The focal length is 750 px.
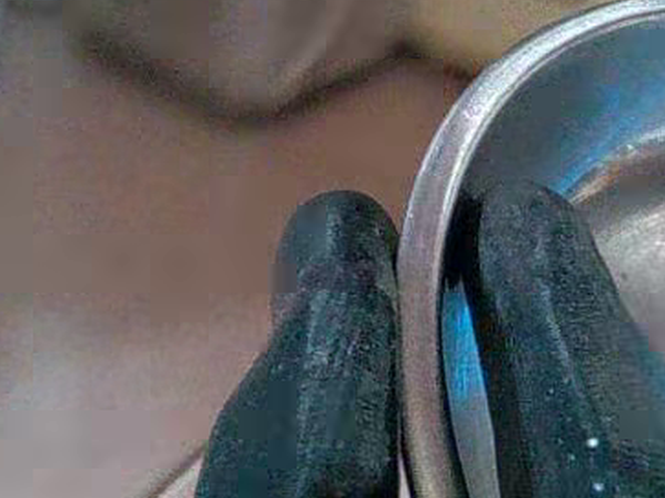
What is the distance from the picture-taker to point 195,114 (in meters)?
0.279

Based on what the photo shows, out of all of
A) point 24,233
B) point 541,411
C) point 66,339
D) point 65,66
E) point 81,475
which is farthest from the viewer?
point 65,66

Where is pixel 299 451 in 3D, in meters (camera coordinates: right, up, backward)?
(-0.002, -0.016, -0.060)

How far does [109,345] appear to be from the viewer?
0.196 meters

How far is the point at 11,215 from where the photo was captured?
0.226m

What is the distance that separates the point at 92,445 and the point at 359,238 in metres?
0.117

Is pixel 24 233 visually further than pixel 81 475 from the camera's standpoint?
Yes

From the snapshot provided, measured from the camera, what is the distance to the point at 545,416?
6.2cm

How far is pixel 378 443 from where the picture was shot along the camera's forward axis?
0.200ft

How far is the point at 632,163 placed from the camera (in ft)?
0.496

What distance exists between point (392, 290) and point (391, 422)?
18mm

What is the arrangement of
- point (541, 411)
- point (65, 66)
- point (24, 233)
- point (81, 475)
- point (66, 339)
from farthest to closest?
point (65, 66)
point (24, 233)
point (66, 339)
point (81, 475)
point (541, 411)

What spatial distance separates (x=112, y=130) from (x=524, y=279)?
21.8 cm

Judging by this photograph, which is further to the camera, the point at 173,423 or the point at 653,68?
the point at 173,423

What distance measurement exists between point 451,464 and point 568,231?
0.028 metres

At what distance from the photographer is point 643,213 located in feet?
0.490

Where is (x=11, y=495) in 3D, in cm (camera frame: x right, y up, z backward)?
(-6.6, -5.1, -16.3)

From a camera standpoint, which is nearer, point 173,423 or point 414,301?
point 414,301

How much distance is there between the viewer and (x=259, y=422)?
0.064m

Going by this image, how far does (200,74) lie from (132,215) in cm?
6.1

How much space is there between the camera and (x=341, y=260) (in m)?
0.078

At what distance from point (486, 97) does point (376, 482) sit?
0.220 feet

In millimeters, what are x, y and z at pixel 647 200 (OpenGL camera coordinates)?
(66, 10, -150)
